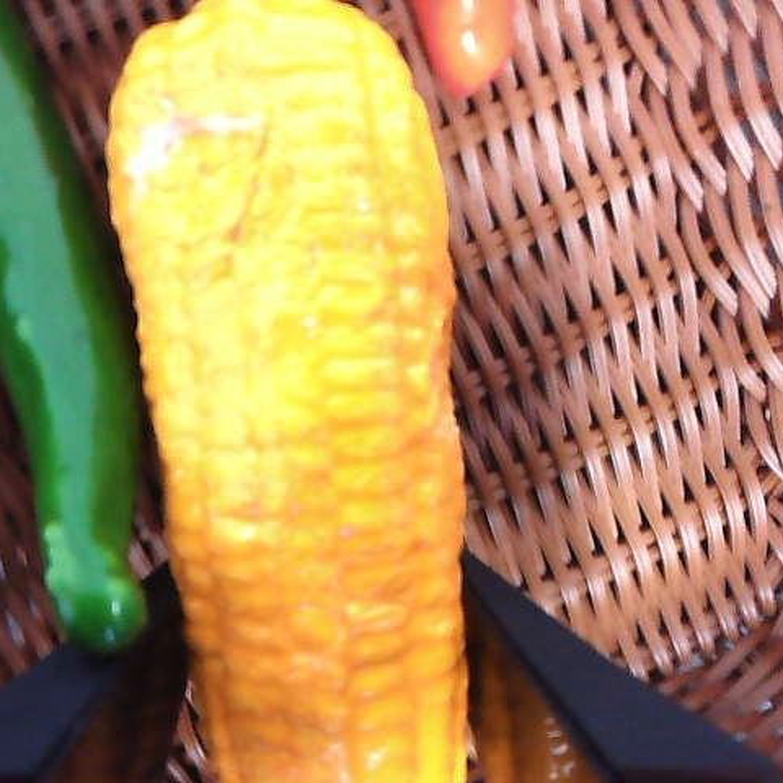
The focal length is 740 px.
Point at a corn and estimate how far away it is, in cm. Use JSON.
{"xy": [276, 191], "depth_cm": 8.6}
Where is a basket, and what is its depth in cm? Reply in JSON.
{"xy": [640, 170], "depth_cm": 13.8}
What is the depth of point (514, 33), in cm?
13.1
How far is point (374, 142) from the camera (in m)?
0.089
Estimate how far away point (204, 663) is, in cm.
9.9
